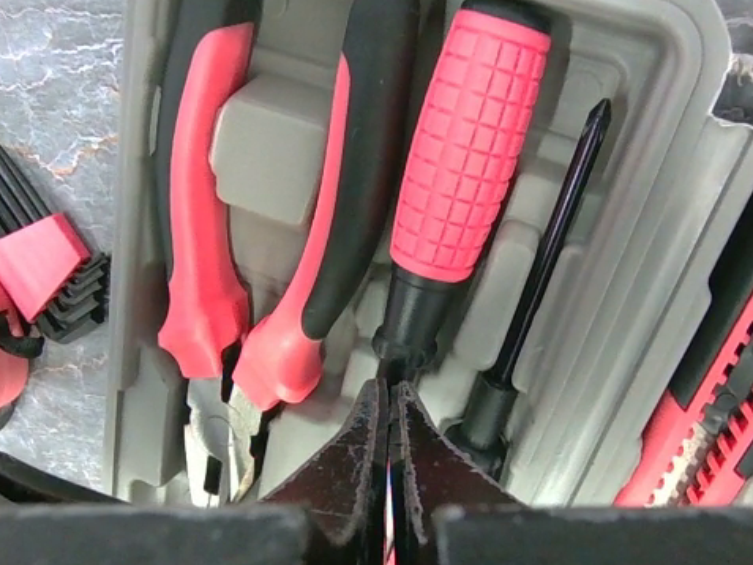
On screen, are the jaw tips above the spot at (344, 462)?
Yes.
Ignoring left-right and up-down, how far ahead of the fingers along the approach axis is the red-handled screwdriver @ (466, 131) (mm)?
Around 24 mm to go.
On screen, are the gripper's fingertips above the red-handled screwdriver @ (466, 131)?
No.
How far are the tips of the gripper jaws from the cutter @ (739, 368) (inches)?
3.0 in from the fingertips.
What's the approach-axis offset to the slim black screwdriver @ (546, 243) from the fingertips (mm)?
About 15 mm along the axis.
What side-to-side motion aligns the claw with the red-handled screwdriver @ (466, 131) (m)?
About 0.016 m to the right.
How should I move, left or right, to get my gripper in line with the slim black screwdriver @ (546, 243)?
Looks like right.
